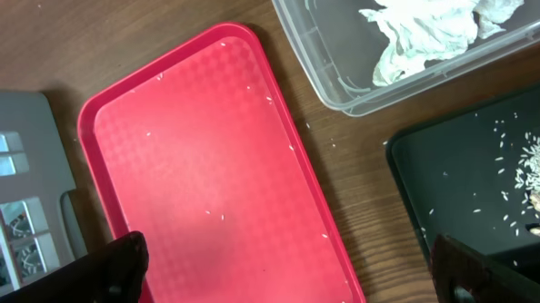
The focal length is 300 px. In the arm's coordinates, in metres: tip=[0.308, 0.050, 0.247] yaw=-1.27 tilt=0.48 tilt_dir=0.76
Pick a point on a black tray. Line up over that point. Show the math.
Black tray: at (443, 152)
Where the gripper would land: (339, 169)
Gap right in the image ≈ 0.112 m
Gap up in the image ≈ 0.022 m
Image right, in the arm's axes = (cos(yaw), sin(yaw)) = (cos(-1.27), sin(-1.27)) = (0.296, -0.955)
Image up, in the arm's axes = (-sin(yaw), cos(yaw)) = (0.955, 0.296)
Move = gap right * image right + gap up * image up = 0.112 * (0.296, -0.955) + 0.022 * (0.955, 0.296) = (0.054, -0.100) m
New position = tip + move = (0.308, 0.050) + (0.054, -0.100) = (0.362, -0.050) m
Distance to move = sqrt(0.054^2 + (-0.100)^2) = 0.114 m
Lined up to begin with (within 0.02 m)? 0.114 >= 0.02, so no
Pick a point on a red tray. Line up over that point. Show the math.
Red tray: at (206, 184)
Where the gripper would land: (339, 169)
Gap right in the image ≈ -0.171 m
Gap up in the image ≈ -0.027 m
Image right, in the arm's axes = (cos(yaw), sin(yaw)) = (cos(-1.27), sin(-1.27)) = (0.296, -0.955)
Image up, in the arm's axes = (-sin(yaw), cos(yaw)) = (0.955, 0.296)
Move = gap right * image right + gap up * image up = -0.171 * (0.296, -0.955) + (-0.027) * (0.955, 0.296) = (-0.076, 0.155) m
New position = tip + move = (0.308, 0.050) + (-0.076, 0.155) = (0.232, 0.205) m
Distance to move = sqrt((-0.076)^2 + 0.155^2) = 0.173 m
Lined up to begin with (within 0.02 m)? 0.173 >= 0.02, so no
